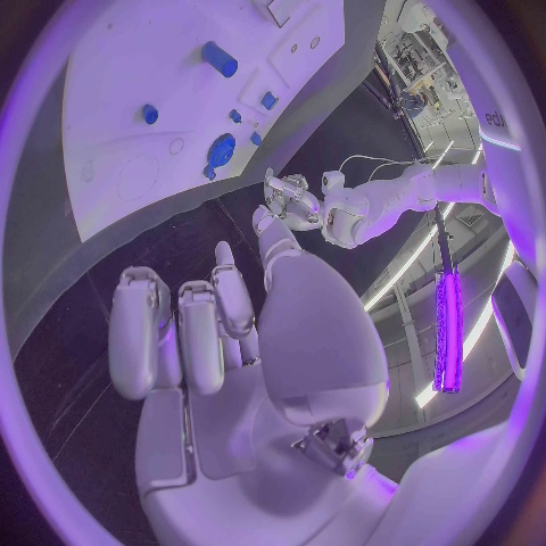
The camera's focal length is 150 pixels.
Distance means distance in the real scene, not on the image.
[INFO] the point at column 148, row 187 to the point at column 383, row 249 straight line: 146.0 centimetres
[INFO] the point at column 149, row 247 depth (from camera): 63.6 centimetres
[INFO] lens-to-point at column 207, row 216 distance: 93.8 centimetres
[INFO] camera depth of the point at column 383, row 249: 106.8 centimetres
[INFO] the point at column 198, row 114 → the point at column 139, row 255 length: 70.6 centimetres
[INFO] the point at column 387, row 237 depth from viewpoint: 103.7 centimetres
